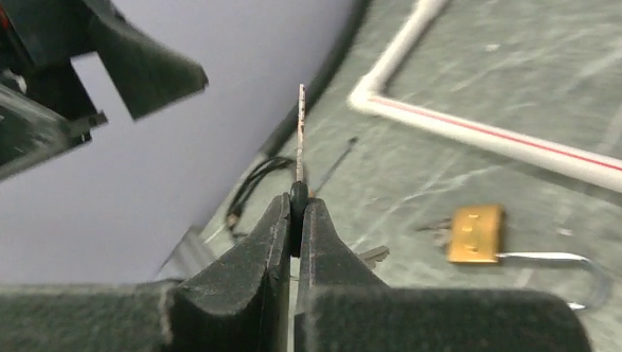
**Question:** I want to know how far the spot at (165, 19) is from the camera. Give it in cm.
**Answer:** 67.8 cm.

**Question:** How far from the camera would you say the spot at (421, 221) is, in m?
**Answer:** 0.487 m.

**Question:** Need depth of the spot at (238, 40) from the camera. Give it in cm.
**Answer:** 74.5 cm.

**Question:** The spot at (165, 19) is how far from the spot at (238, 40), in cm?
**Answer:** 12.0 cm.

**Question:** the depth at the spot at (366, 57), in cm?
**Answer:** 71.6 cm.

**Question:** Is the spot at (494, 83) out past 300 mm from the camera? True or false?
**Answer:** True.

